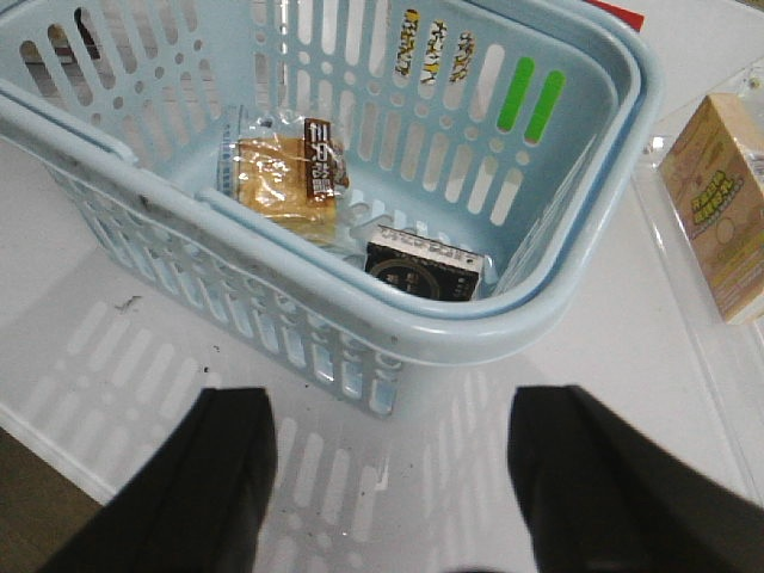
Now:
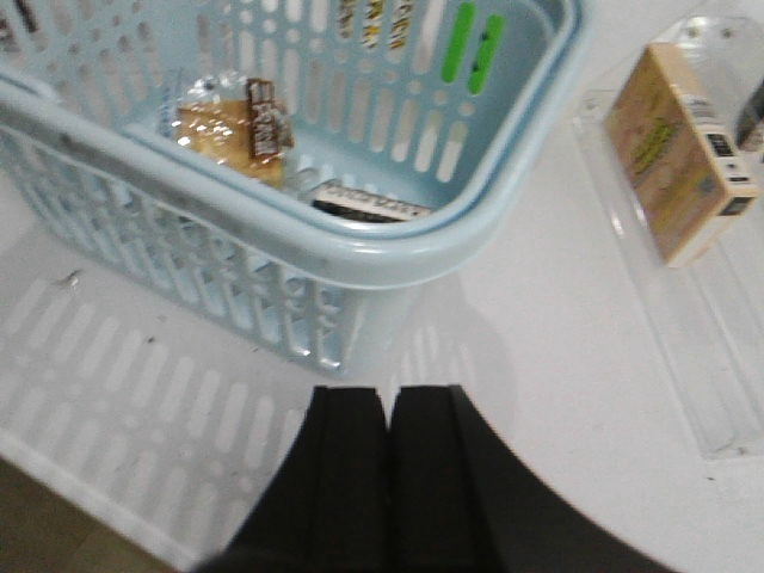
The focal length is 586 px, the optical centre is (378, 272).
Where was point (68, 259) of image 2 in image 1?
[126, 285]
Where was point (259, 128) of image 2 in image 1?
[316, 166]
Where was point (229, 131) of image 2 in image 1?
[287, 169]
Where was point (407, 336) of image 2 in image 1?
[453, 380]
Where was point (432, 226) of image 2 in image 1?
[500, 308]
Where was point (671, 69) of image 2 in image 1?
[735, 121]
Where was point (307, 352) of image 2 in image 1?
[358, 395]
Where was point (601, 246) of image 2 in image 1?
[652, 296]
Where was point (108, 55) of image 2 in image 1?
[174, 89]
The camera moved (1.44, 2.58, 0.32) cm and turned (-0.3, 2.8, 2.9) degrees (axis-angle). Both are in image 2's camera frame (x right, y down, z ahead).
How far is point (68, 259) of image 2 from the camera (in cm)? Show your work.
In image 1: (126, 285)
Lens distortion: small
Without the rotation = (126, 285) rotated by (0.3, -2.8, -2.9) degrees = (92, 296)
Disparity in y = 296 - 259 = 37 px
Pixels from centre = 296 - 272 = 24 px
Depth = (focal length * move down - pixels from centre * move ahead) / disparity = (586 * 2.58 - 24 * 0.32) / 37 = (1511.88 - 7.68) / 37 = 1504.2 / 37 = 40.7 cm
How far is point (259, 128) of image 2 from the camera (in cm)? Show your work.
In image 1: (316, 166)
Lens distortion: small
Without the rotation = (316, 166) rotated by (0.3, -2.8, -2.9) degrees = (281, 166)
Disparity in y = 166 - 128 = 38 px
Pixels from centre = 166 - 272 = -106 px
Depth = (focal length * move down - pixels from centre * move ahead) / disparity = (586 * 2.58 - (-106) * 0.32) / 38 = (1511.88 - (-33.92)) / 38 = 1545.8 / 38 = 40.7 cm
